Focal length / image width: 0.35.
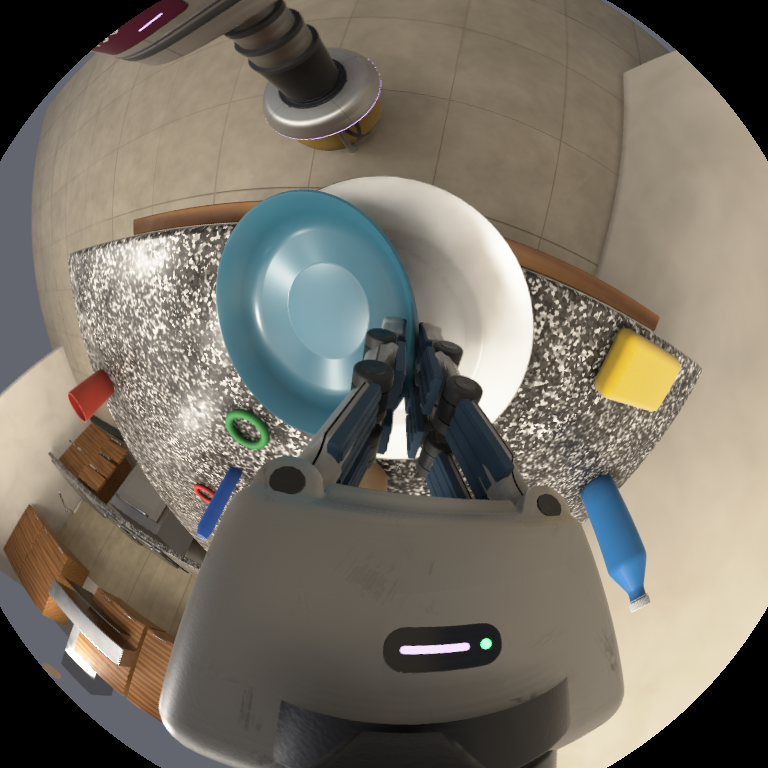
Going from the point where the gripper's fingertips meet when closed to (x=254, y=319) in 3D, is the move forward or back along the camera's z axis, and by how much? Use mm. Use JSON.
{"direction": "forward", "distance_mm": 74}

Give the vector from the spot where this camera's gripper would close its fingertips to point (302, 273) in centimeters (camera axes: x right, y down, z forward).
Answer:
(-7.8, -8.2, 4.8)

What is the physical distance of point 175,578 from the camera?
1623 mm

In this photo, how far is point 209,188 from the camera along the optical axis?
2.763ft

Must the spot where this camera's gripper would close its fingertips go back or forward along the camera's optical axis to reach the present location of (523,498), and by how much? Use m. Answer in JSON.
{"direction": "back", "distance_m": 0.092}

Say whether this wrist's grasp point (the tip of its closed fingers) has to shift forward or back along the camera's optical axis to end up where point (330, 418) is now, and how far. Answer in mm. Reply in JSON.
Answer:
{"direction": "back", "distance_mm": 70}

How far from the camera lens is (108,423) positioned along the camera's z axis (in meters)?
2.008

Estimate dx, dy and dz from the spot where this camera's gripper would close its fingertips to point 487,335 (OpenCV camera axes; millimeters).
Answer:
(67, -30, 45)

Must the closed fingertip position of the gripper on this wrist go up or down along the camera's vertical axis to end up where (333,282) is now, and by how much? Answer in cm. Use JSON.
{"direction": "up", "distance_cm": 6.9}

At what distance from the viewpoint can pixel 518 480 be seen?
0.221 ft

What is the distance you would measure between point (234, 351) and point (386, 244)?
171 millimetres

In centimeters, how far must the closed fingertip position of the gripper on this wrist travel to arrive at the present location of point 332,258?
10.3

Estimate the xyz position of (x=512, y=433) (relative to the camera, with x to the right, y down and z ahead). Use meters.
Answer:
(0.154, 0.059, 0.292)

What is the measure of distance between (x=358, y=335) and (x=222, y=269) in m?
0.127

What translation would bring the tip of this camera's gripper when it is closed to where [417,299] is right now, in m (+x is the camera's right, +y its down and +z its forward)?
(0.014, -0.059, 0.054)

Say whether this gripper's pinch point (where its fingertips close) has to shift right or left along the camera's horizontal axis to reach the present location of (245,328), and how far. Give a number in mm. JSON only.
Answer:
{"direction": "left", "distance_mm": 139}

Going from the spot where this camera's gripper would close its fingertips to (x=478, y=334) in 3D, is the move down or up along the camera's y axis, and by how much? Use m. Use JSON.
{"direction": "up", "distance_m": 0.031}

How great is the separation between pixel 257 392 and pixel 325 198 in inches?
6.72

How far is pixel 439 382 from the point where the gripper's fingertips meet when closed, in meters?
0.049

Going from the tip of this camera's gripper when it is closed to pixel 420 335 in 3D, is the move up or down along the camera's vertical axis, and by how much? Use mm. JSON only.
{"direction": "up", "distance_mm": 18}
